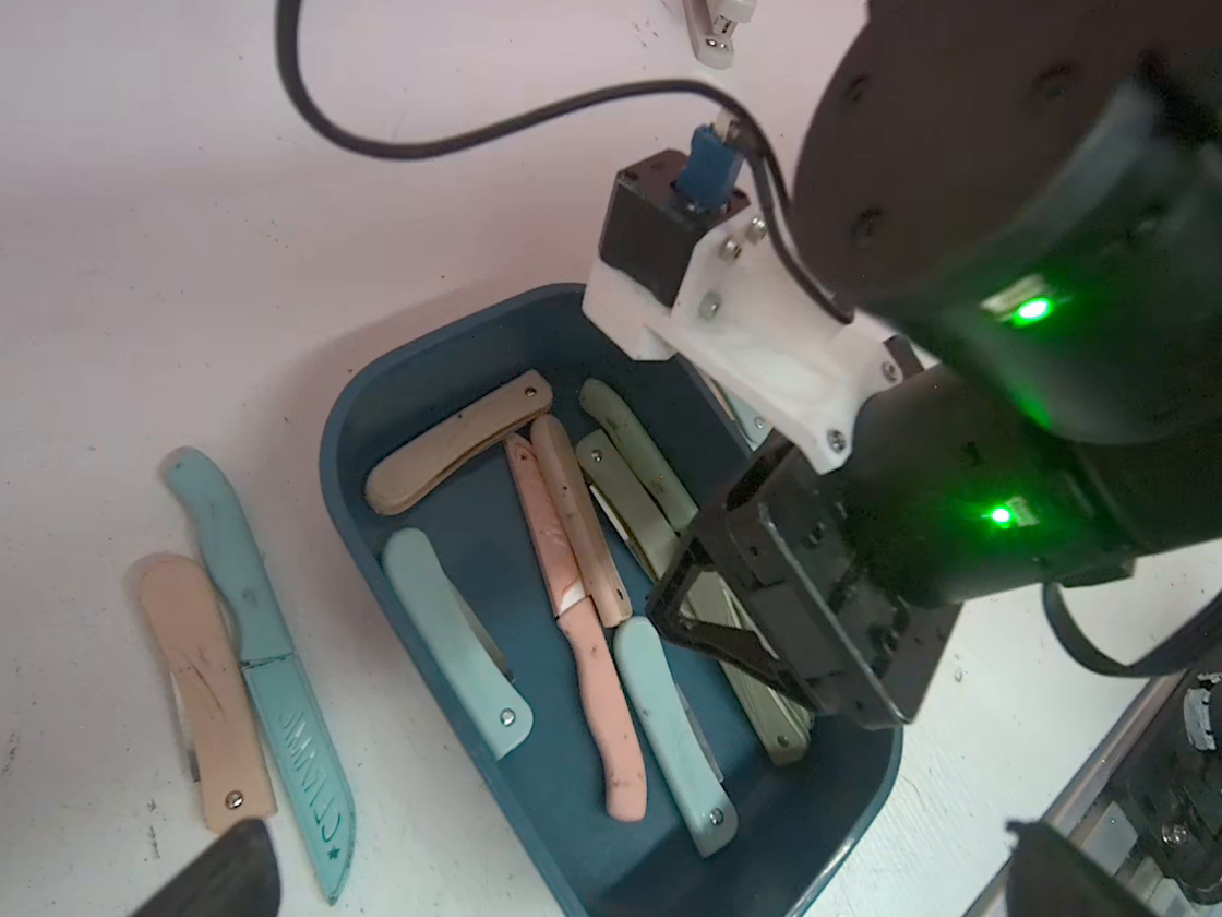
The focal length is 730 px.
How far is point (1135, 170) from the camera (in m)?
0.09
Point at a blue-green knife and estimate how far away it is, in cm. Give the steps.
Pixel: (297, 738)
Endpoints: (187, 448), (348, 872)
Apparent size = √((348 − 187)² + (872 − 448)²) = 454 px
Physical size ≈ 16.3 cm
Depth = focal length × physical size ÷ apparent size = 730 × 16.3 ÷ 454 = 26.2 cm
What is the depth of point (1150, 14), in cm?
9.0
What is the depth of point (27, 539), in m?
0.27
